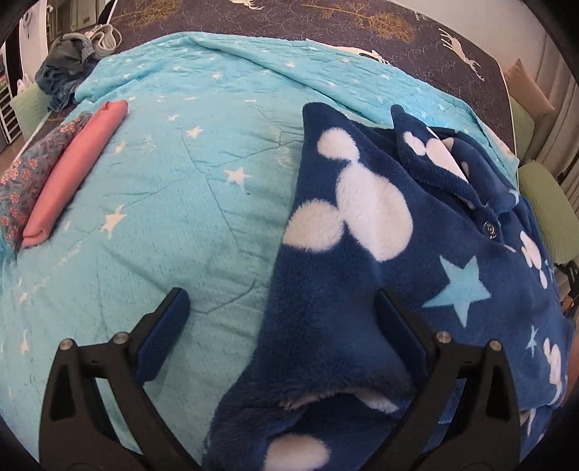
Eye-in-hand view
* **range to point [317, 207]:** 4.6 inches.
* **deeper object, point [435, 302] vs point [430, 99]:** Point [430, 99].
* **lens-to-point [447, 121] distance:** 18.0 inches.
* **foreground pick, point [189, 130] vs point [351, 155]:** Point [351, 155].
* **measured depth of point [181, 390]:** 2.9 inches.
